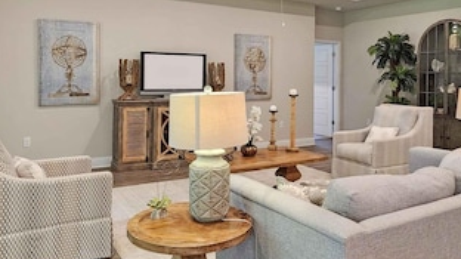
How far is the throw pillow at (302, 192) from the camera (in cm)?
222.1
